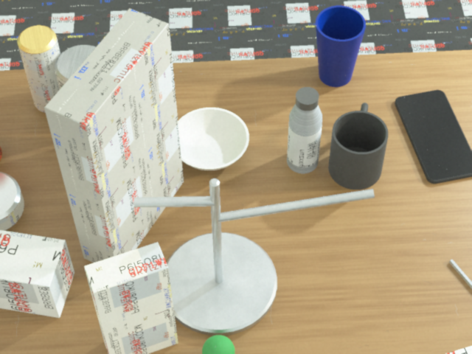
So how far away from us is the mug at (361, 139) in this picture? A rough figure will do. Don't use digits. One hundred thirty-five centimetres.
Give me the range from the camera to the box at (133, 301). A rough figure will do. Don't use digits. One hundred eight centimetres.
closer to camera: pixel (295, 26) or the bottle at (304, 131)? The bottle at (304, 131).
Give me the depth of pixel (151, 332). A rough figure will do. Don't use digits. One hundred fifteen centimetres.
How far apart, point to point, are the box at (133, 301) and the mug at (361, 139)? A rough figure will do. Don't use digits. Forty-four centimetres.
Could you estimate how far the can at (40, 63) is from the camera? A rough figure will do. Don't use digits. One hundred thirty-two centimetres.
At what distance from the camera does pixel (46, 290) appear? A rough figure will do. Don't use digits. One hundred sixteen centimetres.
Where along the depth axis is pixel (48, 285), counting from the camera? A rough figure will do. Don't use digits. One hundred fifteen centimetres.
